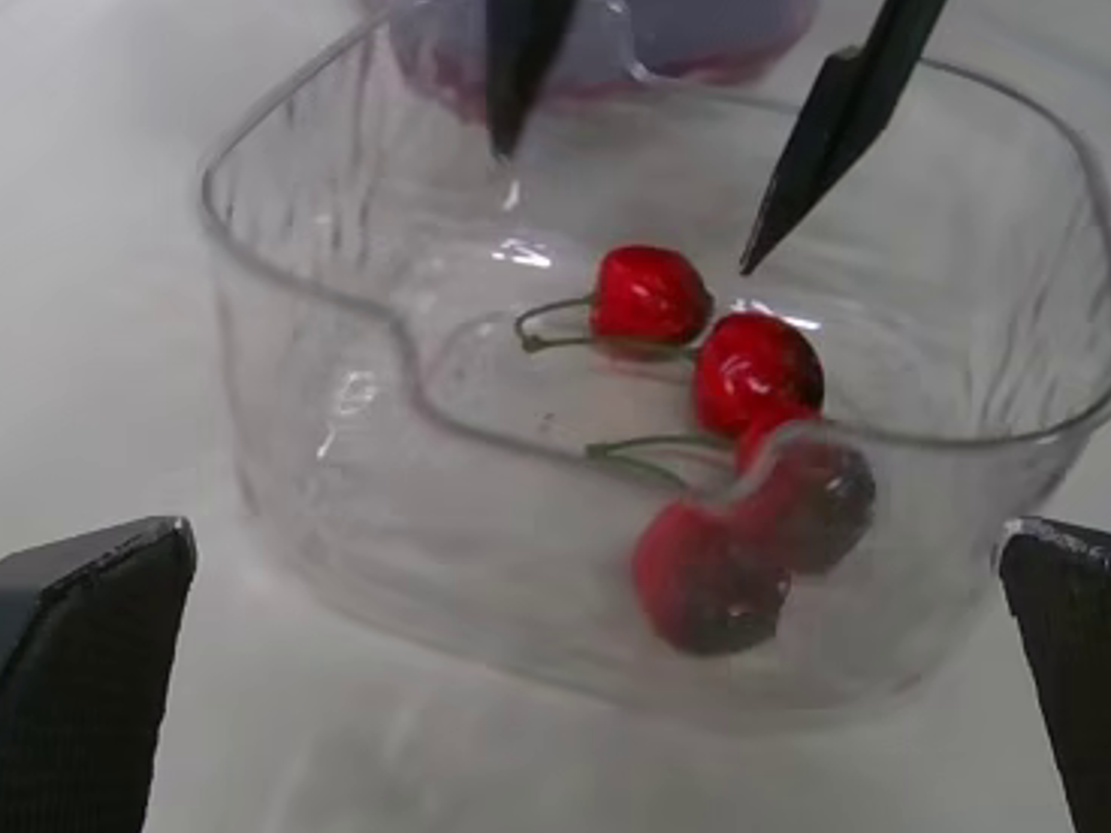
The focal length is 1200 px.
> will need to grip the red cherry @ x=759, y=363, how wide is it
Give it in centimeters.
2.9 centimeters
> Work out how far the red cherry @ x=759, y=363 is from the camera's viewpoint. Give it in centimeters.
27.2 centimeters
